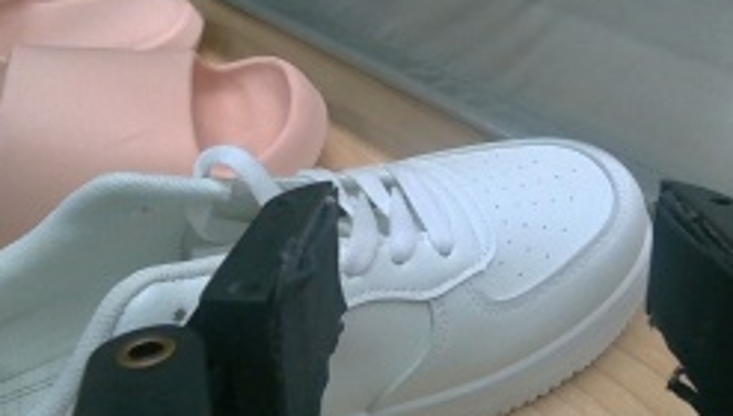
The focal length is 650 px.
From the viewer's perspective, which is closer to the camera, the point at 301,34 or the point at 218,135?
the point at 218,135

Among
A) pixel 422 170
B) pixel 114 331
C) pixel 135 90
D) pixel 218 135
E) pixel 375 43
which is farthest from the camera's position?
pixel 375 43

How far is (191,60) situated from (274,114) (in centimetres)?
4.6

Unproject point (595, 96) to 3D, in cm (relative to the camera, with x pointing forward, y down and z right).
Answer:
(34.6, -6.2, 12.7)

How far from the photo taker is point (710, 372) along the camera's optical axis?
0.081m

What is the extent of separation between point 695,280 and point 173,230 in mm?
162

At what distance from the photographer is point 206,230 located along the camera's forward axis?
8.20 inches

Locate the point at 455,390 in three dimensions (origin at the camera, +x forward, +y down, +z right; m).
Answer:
(0.210, 0.059, 0.030)

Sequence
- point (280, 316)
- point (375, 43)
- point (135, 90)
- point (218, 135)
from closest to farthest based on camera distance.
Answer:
1. point (280, 316)
2. point (135, 90)
3. point (218, 135)
4. point (375, 43)

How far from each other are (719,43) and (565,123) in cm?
12.5

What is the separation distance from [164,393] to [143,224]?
0.149 m

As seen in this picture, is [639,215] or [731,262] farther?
[639,215]

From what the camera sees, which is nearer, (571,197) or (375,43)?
(571,197)

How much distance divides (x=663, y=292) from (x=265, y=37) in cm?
37.7

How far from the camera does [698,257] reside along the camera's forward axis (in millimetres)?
81

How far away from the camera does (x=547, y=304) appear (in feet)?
0.681

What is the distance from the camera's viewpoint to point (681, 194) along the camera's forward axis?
0.297ft

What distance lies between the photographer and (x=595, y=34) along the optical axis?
386mm

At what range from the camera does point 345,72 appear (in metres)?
0.392

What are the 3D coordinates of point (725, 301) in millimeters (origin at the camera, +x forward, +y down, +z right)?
(76, 12, 45)

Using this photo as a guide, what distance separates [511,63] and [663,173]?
11.8cm

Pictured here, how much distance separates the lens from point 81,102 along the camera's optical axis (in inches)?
10.95

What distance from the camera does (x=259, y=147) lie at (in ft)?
1.035
